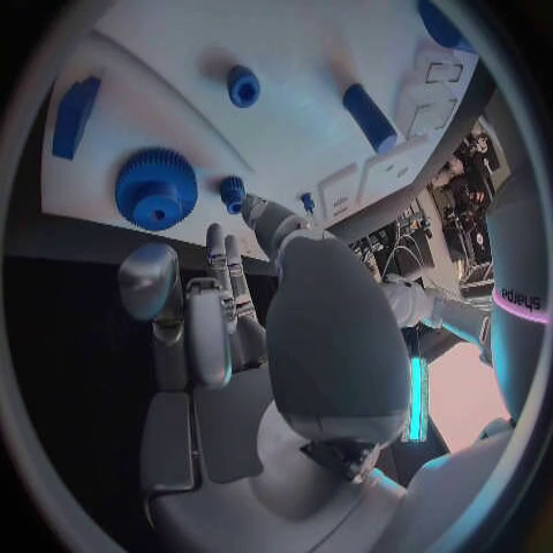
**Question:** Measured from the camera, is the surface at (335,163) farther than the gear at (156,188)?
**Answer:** Yes

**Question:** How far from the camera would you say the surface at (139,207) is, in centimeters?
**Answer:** Approx. 7.2 centimeters

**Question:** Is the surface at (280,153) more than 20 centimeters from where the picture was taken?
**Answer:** No

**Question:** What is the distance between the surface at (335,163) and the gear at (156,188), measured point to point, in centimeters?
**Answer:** Approx. 16.6 centimeters

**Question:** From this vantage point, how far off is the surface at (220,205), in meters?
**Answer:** Approx. 0.147 meters

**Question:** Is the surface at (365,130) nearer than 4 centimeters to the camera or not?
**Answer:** No

